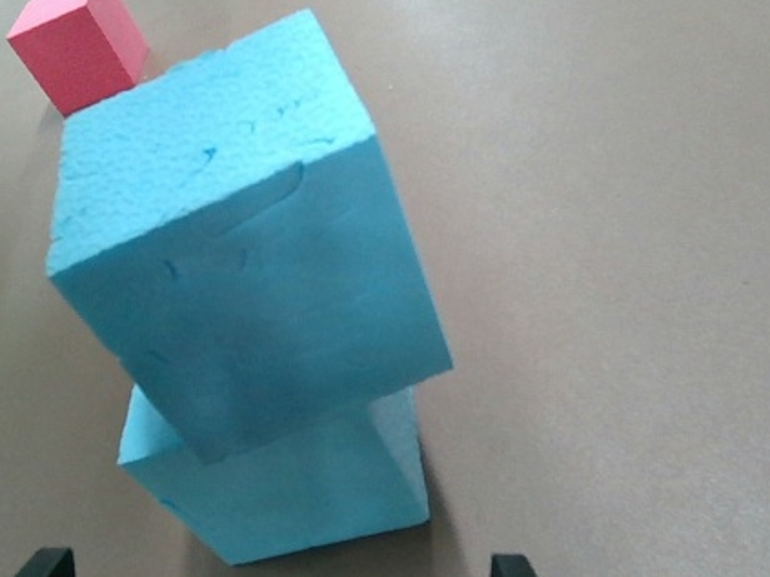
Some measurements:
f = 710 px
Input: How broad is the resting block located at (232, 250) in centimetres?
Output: approx. 5.7 cm
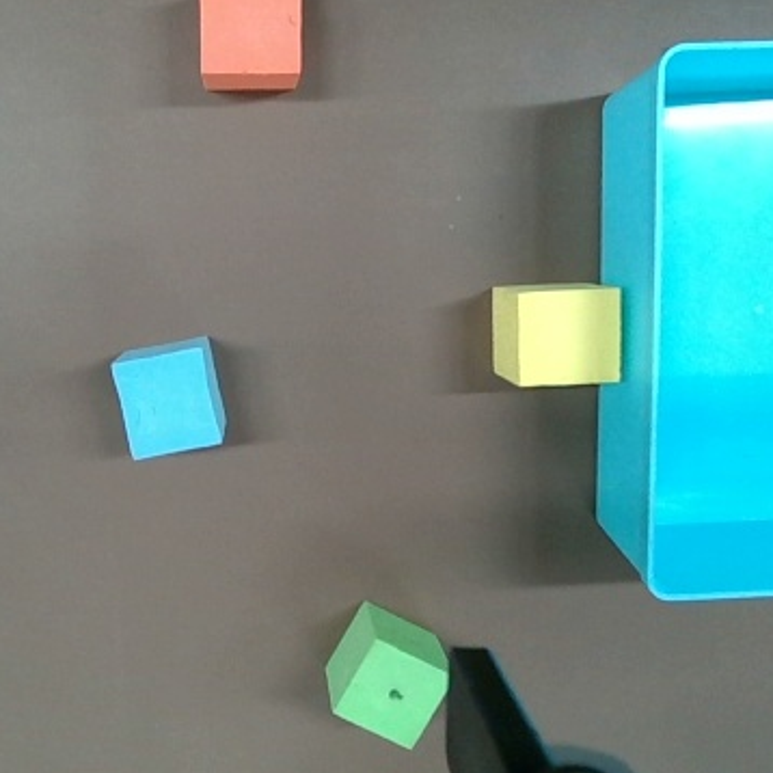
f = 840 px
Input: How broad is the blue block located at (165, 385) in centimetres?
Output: approx. 6.2 cm
